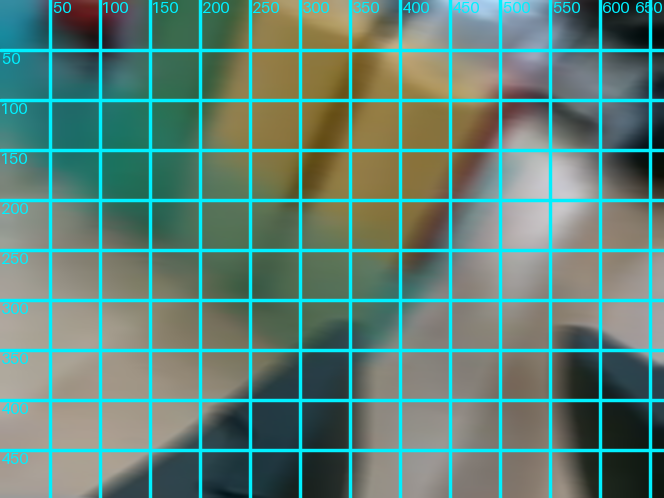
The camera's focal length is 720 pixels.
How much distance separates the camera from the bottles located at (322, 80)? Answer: about 0.278 meters
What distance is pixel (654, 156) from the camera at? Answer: about 0.681 meters
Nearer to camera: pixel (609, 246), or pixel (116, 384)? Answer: pixel (116, 384)
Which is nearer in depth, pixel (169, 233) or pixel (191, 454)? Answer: pixel (191, 454)
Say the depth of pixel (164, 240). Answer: about 0.335 meters
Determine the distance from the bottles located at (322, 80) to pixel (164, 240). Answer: about 0.111 meters
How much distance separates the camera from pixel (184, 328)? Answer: about 0.297 meters
